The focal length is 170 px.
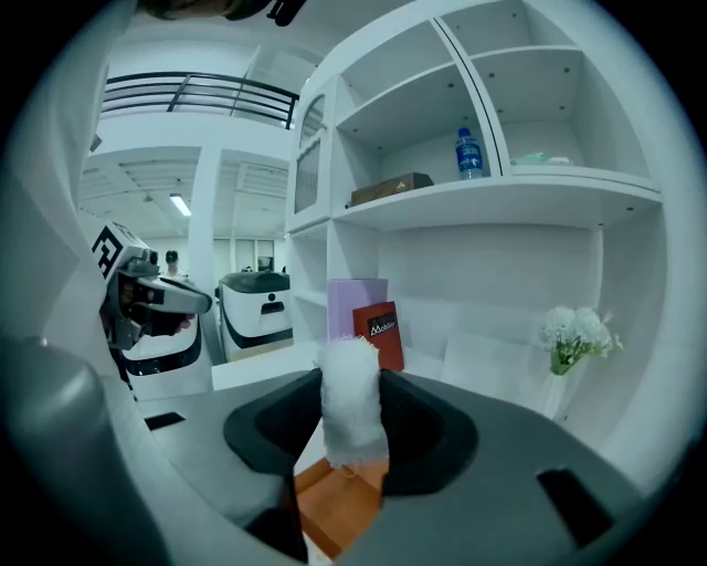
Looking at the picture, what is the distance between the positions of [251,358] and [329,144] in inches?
33.09

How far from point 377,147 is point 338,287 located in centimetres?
55.2

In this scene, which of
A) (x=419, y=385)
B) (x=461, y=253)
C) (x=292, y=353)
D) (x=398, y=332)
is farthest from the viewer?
(x=292, y=353)

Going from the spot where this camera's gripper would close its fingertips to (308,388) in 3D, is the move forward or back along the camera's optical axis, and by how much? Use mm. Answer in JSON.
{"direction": "back", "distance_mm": 23}

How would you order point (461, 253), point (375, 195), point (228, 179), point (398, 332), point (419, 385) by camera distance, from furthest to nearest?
point (228, 179) > point (398, 332) > point (461, 253) > point (375, 195) > point (419, 385)

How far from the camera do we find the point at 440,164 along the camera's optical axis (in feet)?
1.436

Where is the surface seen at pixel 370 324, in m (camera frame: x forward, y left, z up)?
(0.486, -0.047, -0.117)

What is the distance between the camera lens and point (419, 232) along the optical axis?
559 millimetres

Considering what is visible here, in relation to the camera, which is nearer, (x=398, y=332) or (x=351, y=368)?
(x=351, y=368)

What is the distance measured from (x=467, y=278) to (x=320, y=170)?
568 millimetres

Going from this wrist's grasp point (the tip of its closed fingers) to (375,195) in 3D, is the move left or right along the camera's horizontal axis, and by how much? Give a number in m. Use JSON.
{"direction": "right", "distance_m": 0.060}

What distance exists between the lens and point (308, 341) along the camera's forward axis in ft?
2.522

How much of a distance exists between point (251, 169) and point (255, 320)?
218.2cm

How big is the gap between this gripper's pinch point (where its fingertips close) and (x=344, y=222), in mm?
459

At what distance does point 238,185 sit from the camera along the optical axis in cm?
211.3

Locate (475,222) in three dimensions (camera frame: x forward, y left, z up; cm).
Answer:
(39.2, -33.9, 17.5)

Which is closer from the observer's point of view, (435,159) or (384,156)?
(435,159)

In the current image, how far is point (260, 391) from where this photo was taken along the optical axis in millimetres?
63

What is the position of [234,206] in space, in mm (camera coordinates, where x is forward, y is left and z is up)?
(2705, 2382, 1568)

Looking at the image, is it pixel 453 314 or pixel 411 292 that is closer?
pixel 453 314

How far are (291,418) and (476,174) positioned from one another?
51.8 cm

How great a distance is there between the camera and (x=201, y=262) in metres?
1.229

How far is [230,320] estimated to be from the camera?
37.69 inches

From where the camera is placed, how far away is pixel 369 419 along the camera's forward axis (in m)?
0.088

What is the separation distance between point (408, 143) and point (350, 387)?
2.380 ft

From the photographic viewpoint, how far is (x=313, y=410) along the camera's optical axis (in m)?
0.085

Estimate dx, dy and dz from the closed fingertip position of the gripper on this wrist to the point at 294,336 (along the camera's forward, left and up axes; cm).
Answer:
(61.9, 27.2, -18.4)
